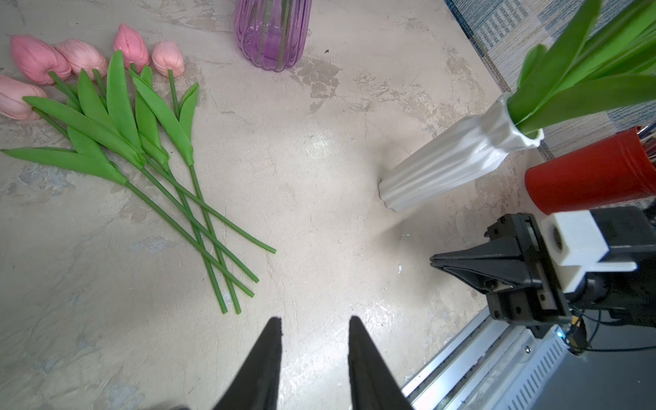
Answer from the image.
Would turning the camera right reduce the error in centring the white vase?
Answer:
Yes
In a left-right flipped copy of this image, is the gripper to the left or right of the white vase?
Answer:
Right
